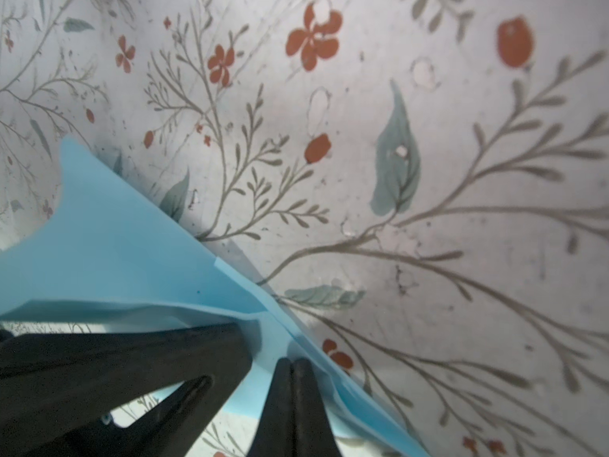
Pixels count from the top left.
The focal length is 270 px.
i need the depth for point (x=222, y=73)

3.6 inches

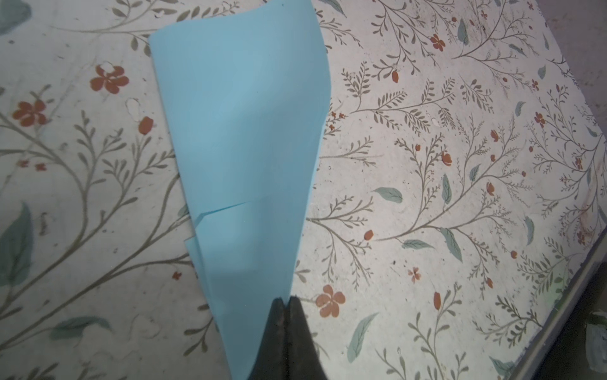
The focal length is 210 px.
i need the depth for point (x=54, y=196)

3.8 inches

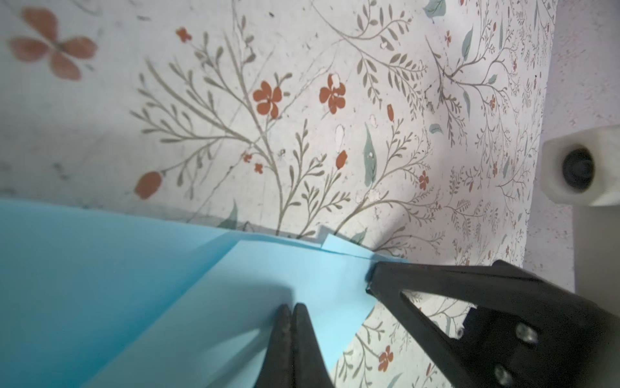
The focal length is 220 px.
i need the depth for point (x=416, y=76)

5.7 inches

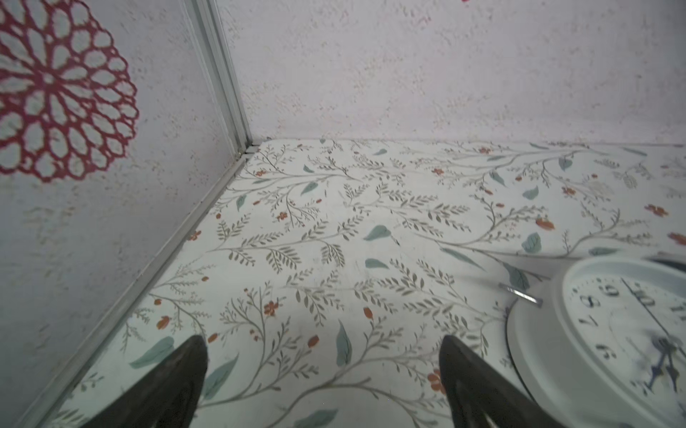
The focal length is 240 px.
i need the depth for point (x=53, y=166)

8.7 inches

